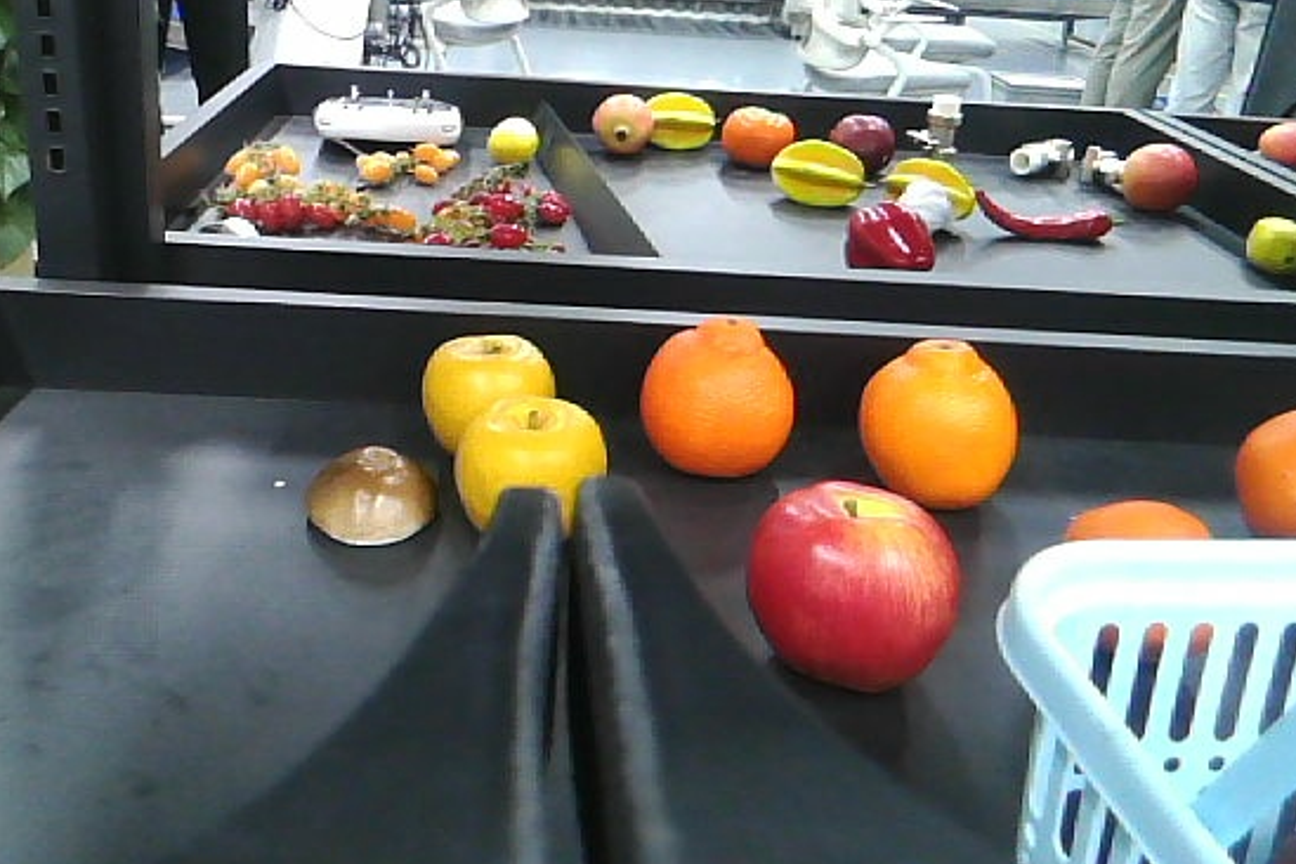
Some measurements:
the bright red apple at (x=855, y=577) grasp width (millimeters): 91
the basket at (x=1186, y=666) to the black tray at (x=109, y=650) dist (millimeters): 431
